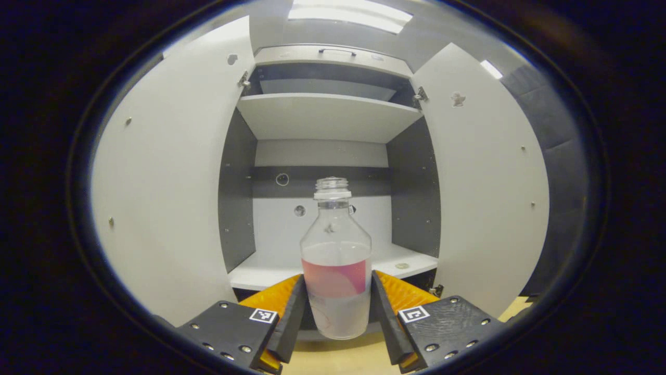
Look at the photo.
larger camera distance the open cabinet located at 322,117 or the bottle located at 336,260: open cabinet
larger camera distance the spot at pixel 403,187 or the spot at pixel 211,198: spot at pixel 403,187
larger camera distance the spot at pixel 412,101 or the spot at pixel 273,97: spot at pixel 412,101
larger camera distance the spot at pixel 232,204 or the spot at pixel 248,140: spot at pixel 248,140
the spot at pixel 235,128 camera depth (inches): 13
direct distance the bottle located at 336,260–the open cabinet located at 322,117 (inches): 17
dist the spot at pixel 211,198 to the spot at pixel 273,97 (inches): 11
